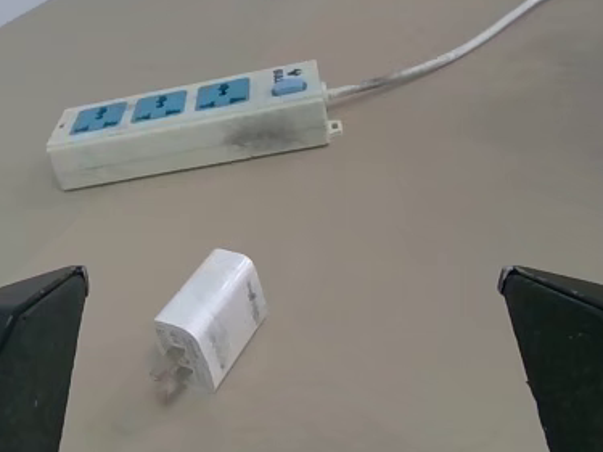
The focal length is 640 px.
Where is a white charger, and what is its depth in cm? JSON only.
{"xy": [211, 317], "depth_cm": 23.8}
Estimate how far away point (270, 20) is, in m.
0.523
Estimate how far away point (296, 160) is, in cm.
36.5
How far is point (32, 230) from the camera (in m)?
0.373
